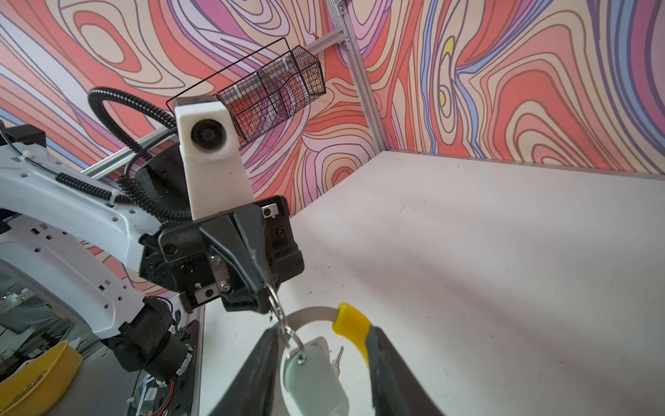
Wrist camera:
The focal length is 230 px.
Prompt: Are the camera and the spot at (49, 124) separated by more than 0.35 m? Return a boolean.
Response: True

